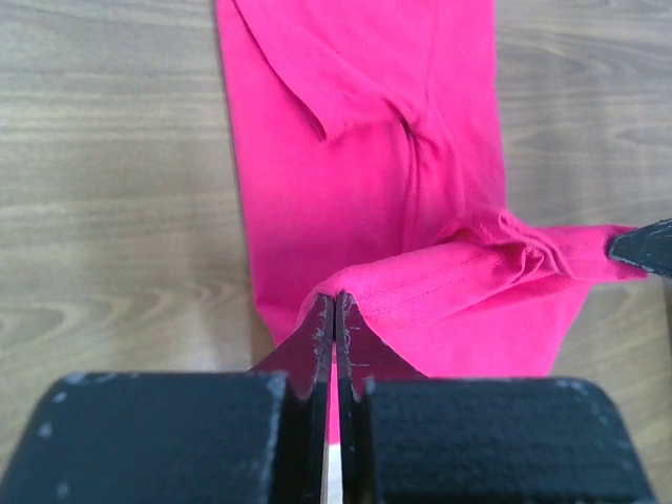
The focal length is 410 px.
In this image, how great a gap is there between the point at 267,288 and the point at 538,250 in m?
0.150

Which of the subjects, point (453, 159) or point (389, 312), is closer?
point (389, 312)

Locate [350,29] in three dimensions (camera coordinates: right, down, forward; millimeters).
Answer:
(8, -143, 267)

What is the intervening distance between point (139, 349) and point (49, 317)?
45 millimetres

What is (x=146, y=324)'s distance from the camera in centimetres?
21.9

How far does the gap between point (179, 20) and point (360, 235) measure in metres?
0.166

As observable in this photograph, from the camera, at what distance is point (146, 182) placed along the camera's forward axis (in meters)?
0.223

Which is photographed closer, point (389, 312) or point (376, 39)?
point (389, 312)

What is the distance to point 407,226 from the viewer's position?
0.279 meters

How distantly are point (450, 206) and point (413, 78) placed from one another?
9.3 cm

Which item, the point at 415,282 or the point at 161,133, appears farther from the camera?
the point at 161,133

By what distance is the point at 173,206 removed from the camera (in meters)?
0.228

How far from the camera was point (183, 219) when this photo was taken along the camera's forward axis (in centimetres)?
22.9

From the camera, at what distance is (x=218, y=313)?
23.4 cm

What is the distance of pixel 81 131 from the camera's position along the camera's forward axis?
0.212 m

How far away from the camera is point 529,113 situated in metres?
0.341

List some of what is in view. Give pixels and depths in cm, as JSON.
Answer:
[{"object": "pink t-shirt", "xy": [357, 189], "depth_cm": 26.7}]

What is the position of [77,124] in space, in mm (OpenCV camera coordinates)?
(-136, -64, 212)
